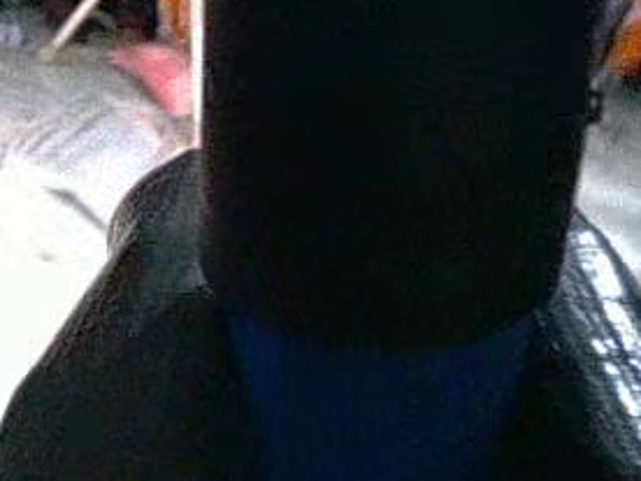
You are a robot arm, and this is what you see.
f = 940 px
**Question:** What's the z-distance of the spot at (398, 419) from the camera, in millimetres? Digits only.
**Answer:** 63

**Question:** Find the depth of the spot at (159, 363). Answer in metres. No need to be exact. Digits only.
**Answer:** 0.06

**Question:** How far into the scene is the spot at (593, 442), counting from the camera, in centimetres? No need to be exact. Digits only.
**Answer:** 6

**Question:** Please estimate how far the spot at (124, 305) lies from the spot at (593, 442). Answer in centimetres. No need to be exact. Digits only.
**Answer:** 3

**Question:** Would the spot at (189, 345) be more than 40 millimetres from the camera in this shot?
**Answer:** yes

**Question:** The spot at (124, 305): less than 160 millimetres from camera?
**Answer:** yes

